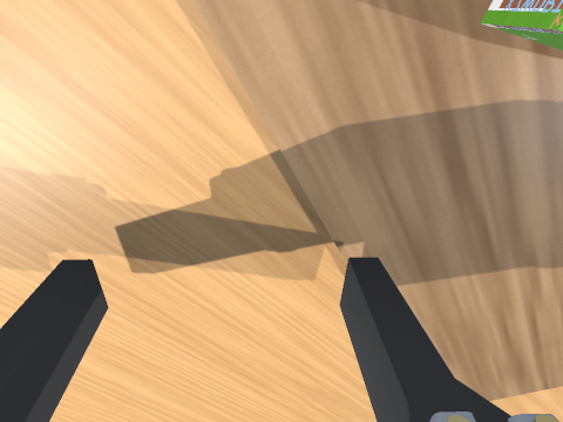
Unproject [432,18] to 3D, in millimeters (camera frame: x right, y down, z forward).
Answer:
(32, -41, 69)

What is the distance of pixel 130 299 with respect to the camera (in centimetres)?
11.9

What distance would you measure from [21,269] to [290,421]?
15.7 cm

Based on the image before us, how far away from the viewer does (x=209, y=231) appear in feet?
0.33

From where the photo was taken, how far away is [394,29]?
0.07m

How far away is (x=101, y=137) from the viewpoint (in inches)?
3.24

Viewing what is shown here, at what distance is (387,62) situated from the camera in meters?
0.07

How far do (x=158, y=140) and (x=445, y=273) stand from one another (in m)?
0.10

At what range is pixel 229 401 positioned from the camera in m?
0.16

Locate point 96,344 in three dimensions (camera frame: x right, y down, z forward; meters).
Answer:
(-0.084, 0.061, 0.135)

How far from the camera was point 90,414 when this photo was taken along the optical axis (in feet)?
0.56

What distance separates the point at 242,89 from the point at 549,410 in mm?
218

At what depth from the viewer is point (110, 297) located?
11.8 centimetres

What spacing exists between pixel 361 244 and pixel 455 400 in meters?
0.05

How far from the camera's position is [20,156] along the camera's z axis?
0.08 m

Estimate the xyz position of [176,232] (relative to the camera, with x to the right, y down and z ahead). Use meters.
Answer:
(-0.035, 0.007, 0.101)
